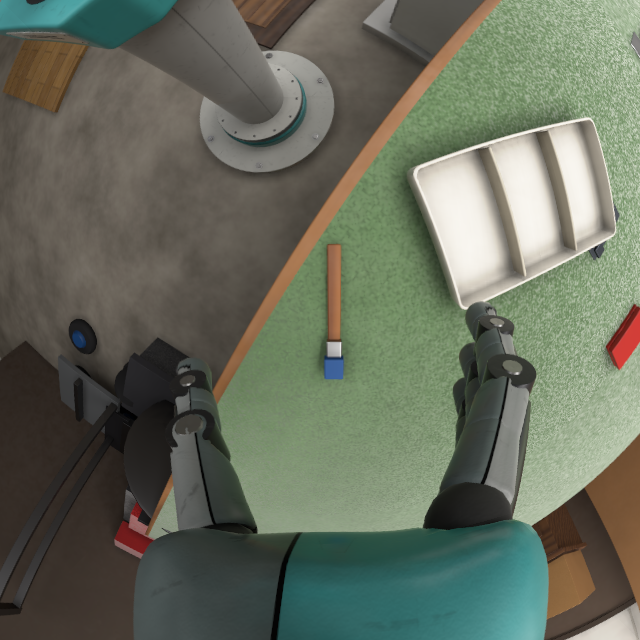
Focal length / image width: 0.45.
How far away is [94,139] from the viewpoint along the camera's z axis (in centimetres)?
81.2

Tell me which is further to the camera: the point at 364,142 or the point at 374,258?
the point at 364,142

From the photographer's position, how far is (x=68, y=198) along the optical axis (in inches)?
36.38

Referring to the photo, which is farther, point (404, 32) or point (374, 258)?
point (404, 32)

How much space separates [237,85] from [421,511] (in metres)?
0.984

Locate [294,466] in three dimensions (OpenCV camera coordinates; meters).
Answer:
(-0.042, 0.244, 0.431)

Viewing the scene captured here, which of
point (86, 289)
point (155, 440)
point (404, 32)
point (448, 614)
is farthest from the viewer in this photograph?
point (86, 289)

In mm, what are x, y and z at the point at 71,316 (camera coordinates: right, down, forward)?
(-1438, -20, 1209)

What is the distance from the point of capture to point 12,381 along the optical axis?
1065 mm

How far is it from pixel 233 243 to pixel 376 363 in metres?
0.873

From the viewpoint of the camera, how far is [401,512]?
50.5 centimetres

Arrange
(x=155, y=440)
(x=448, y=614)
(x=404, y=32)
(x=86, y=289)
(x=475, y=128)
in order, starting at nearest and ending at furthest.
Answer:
1. (x=448, y=614)
2. (x=475, y=128)
3. (x=404, y=32)
4. (x=155, y=440)
5. (x=86, y=289)

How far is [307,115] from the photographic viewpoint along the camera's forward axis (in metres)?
0.781

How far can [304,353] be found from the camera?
1.090 ft

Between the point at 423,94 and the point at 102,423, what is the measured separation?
1.545 meters

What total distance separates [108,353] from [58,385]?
66.0cm

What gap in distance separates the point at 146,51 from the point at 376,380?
1.801 feet

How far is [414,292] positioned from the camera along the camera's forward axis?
294 mm

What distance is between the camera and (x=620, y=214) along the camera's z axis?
0.222m

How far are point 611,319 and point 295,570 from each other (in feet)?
1.804

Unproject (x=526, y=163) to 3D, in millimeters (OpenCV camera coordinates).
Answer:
(222, -169, 217)

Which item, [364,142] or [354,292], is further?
[364,142]

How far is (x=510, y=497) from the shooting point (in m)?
0.035
